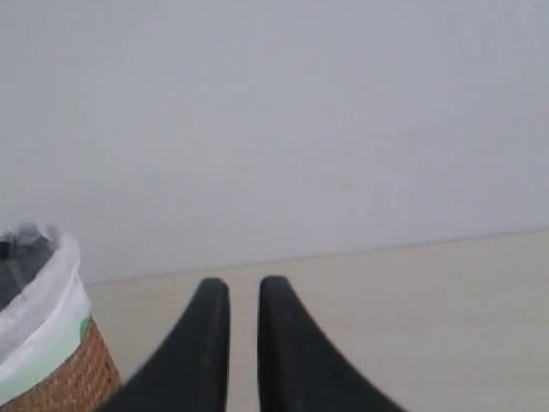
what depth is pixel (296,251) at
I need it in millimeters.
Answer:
826 millimeters
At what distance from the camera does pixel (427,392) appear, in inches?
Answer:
22.4 inches
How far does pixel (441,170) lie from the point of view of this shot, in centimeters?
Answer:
71.2 centimeters
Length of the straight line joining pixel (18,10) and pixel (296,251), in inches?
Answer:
20.1 inches
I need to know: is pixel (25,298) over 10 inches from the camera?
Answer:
Yep
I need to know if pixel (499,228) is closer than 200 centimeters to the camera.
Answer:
Yep
